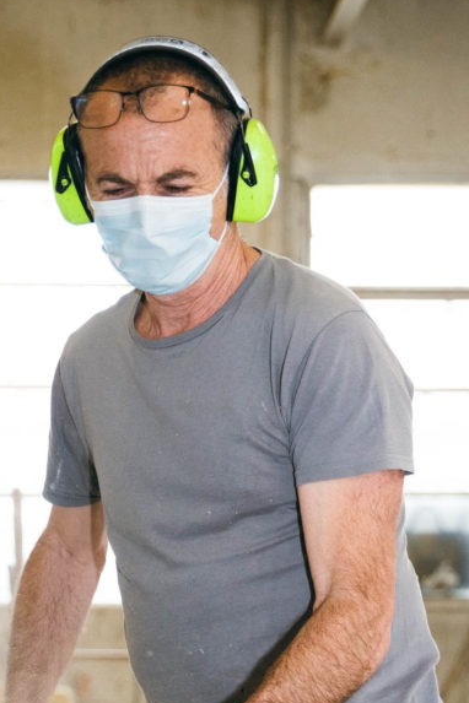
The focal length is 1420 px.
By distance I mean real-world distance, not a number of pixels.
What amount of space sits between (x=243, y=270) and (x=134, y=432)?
9.7 inches

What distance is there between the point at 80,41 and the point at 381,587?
365 centimetres

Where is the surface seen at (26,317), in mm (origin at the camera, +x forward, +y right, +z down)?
(4809, -706, -117)

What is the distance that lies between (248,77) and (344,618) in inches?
142

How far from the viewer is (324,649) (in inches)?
56.3

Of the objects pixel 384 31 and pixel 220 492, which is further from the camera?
pixel 384 31

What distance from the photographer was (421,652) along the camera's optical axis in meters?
1.67

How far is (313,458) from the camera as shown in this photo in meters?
1.54

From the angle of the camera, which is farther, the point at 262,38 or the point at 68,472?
the point at 262,38

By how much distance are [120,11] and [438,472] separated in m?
1.89

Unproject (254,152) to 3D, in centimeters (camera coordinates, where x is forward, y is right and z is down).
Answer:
(176, 2, -24)

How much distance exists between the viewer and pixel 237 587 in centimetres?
163

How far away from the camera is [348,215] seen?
16.0 feet

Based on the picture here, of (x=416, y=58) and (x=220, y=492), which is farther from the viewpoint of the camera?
(x=416, y=58)

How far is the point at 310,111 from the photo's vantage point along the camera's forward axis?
485 cm

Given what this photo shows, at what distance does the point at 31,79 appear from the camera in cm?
479

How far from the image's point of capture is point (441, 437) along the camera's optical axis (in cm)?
479

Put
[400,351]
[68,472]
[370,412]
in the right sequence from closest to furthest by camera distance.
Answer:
1. [370,412]
2. [68,472]
3. [400,351]

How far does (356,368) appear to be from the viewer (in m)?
1.56

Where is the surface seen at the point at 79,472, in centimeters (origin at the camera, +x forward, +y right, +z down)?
(190, -21, 16)

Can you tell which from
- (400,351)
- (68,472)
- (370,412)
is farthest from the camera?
(400,351)

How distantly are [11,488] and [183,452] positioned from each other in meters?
3.16

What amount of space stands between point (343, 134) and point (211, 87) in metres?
3.20
